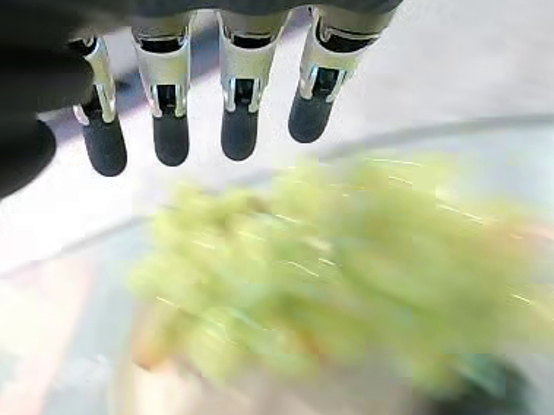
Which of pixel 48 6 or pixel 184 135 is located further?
pixel 184 135

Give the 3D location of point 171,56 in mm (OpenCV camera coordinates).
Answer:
(-33, -46, 145)

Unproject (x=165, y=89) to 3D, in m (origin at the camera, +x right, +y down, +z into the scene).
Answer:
(-0.038, -0.040, 0.159)

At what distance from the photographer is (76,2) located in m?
0.058

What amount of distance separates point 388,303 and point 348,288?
0.016 meters

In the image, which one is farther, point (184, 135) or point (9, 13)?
point (184, 135)

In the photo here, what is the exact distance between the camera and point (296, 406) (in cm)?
20.0

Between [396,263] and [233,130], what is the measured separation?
0.081m

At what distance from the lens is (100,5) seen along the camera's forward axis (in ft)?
0.208

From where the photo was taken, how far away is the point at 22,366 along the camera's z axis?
44.4cm

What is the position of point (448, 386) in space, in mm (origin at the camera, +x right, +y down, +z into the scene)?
(75, 80, 213)

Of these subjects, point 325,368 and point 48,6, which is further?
point 325,368

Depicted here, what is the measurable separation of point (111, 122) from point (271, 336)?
110mm

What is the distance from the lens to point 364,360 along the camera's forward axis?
194 mm

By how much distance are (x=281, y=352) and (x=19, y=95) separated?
0.165m

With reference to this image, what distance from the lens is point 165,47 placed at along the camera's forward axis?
0.462 feet

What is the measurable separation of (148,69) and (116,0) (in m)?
0.087

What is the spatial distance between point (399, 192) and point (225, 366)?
0.357 feet

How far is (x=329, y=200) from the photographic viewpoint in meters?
0.212

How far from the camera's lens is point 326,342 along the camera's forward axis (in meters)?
0.193

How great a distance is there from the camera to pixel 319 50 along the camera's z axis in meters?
0.146
